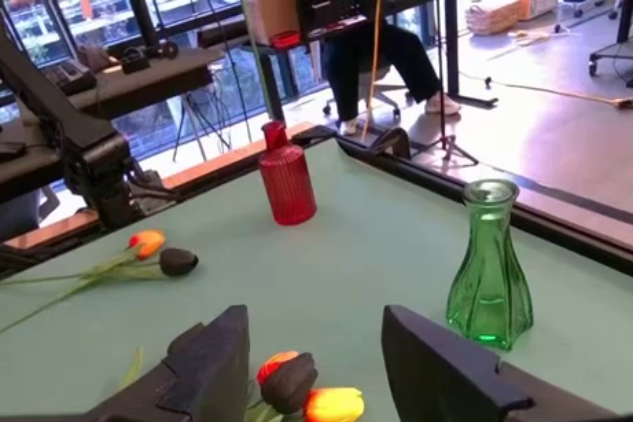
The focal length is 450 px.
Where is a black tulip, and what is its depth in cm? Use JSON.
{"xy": [179, 260], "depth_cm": 53.1}
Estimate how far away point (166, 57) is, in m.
1.11
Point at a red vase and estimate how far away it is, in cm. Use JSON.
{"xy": [282, 162], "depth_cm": 54.0}
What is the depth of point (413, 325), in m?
0.09
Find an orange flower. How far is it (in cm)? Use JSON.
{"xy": [334, 404], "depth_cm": 31.4}
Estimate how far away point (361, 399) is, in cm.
32.4
